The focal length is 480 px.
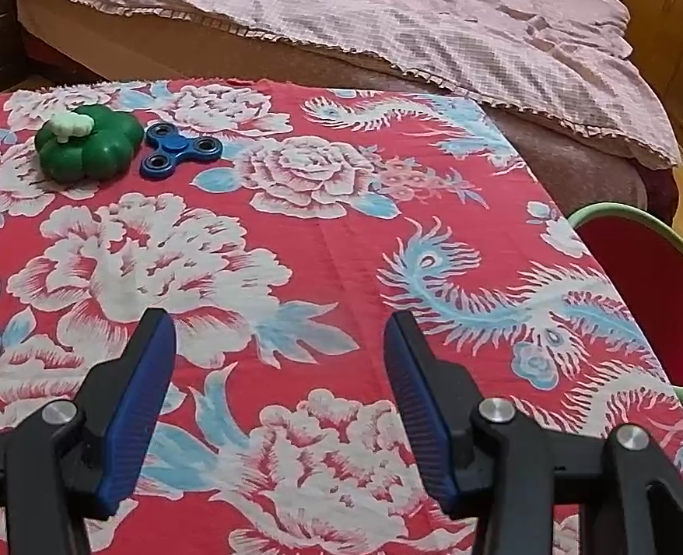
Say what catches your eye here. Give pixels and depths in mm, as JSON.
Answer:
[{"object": "blue fidget spinner", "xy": [183, 153], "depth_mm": 365}, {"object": "red flowered tablecloth", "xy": [229, 274], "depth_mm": 302}]

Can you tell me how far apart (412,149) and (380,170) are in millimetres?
55

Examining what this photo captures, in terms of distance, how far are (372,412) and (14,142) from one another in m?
0.38

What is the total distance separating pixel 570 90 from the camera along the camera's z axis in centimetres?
72.4

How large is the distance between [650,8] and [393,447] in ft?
9.81

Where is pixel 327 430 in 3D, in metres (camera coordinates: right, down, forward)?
(-0.006, 0.082, 0.246)

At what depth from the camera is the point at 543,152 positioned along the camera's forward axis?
73.6 centimetres

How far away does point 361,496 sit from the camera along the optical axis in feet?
0.74

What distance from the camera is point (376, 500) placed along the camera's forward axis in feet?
0.73

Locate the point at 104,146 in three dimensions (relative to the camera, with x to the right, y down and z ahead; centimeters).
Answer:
(-18.1, -9.7, 32.5)

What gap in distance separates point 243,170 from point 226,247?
8.9cm

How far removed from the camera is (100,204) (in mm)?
320

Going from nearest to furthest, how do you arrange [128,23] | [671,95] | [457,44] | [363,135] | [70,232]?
[70,232] → [363,135] → [457,44] → [128,23] → [671,95]

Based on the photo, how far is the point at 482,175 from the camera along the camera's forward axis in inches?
16.96

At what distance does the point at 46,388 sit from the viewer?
0.732 feet

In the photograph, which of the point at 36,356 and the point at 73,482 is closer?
the point at 73,482

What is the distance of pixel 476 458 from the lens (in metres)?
0.08
